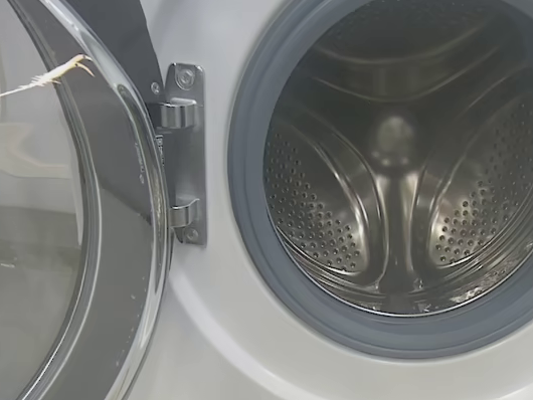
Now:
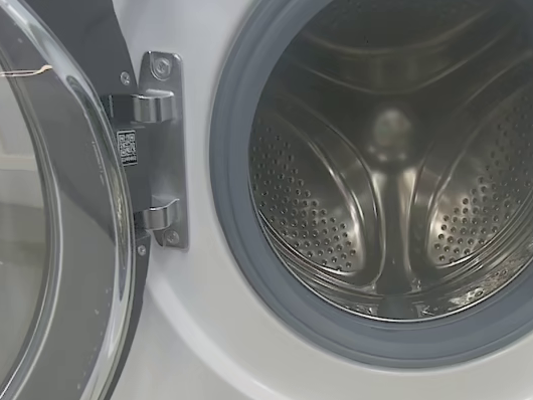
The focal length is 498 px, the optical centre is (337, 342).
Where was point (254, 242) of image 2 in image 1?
[268, 239]
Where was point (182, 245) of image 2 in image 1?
[201, 242]
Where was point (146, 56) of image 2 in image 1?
[171, 68]
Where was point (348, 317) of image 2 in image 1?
[354, 311]
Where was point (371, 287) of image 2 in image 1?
[374, 287]
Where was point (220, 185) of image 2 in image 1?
[237, 186]
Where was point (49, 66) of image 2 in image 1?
[98, 75]
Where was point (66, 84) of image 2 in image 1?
[116, 92]
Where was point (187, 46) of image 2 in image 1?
[209, 58]
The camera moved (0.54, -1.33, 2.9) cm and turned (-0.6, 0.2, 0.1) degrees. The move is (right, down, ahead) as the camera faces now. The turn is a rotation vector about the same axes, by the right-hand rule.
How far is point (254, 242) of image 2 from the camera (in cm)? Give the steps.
Match in image 1: (268, 239)
Lens distortion: small
Without the rotation = (268, 239) rotated by (0.6, -0.2, -0.1) degrees = (266, 234)
Parallax in x = 266 - 254 = 12 px
Pixels from centre = 266 - 337 = -71 px
Depth = (focal length · move right - pixels from centre · move ahead) / parallax = (498 · 0.54 - (-71) · 2.9) / 12 = (268.92 - (-205.9)) / 12 = 474.82 / 12 = 39.6 cm
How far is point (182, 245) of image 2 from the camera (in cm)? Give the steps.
Match in image 1: (201, 242)
Lens distortion: small
Without the rotation = (201, 242) rotated by (0.6, -0.2, -0.1) degrees = (199, 237)
Parallax in x = 199 - 182 = 17 px
Pixels from centre = 199 - 337 = -138 px
Depth = (focal length · move right - pixels from centre · move ahead) / parallax = (498 · 0.54 - (-138) · 2.9) / 17 = (268.92 - (-400.2)) / 17 = 669.12 / 17 = 39.4 cm
